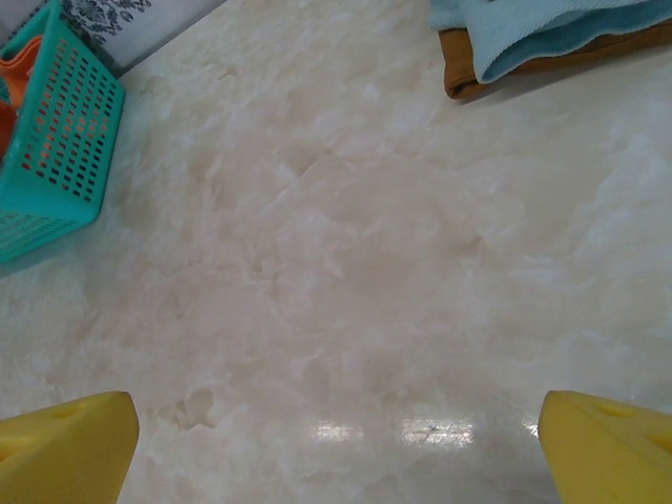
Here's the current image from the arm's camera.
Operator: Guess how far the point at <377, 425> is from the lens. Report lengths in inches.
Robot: 8.5
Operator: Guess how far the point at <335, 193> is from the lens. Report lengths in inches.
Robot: 11.0
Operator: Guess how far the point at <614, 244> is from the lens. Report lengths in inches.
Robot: 7.1
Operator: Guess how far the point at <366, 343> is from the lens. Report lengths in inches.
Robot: 9.2
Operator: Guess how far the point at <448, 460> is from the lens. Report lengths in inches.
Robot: 7.5
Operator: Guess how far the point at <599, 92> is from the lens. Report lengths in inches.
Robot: 8.0
